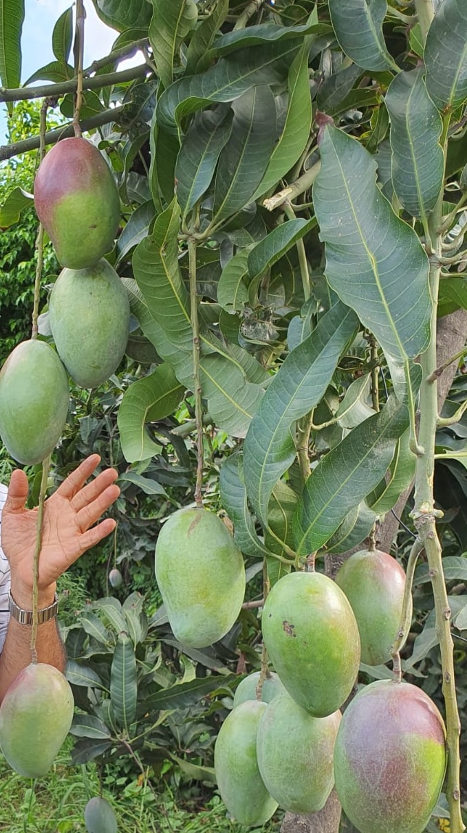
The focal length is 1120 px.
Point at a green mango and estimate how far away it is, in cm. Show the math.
Pixel: (311, 640)
Opposite edges: (296, 572), (329, 714)
Span in pixels = √((329 − 296)² + (714 − 572)²) = 146 px
Physical span ≈ 13.5 cm
Depth = focal length × physical span / span in pixels = 1120 × 13.5 / 146 = 103.6 cm
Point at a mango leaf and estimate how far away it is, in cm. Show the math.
Pixel: (371, 249)
Opposite edges: (324, 129), (413, 358)
Span in pixels = √((413 − 324)² + (358 − 129)²) = 246 px
Physical span ≈ 22.6 cm
Depth = focal length × physical span / span in pixels = 1120 × 22.6 / 246 = 102.9 cm
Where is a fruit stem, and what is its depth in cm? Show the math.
Pixel: (196, 364)
Opposite edges: (190, 236), (201, 506)
Span in pixels = √((201 − 190)² + (506 − 236)²) = 270 px
Physical span ≈ 29.2 cm
Depth = focal length × physical span / span in pixels = 1120 × 29.2 / 270 = 121.1 cm
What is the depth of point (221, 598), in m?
1.172
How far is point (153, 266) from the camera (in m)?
1.208
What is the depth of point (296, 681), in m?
1.042
